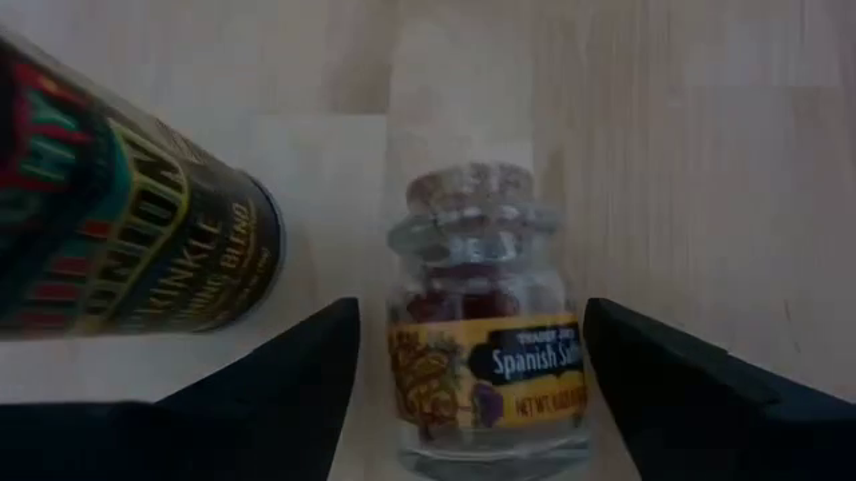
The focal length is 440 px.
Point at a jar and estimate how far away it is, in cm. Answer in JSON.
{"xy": [486, 352], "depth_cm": 9.5}
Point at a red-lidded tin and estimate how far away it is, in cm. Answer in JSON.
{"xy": [143, 234], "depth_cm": 7.7}
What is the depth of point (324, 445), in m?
0.083
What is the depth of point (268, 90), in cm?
14.5
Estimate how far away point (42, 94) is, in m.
0.059
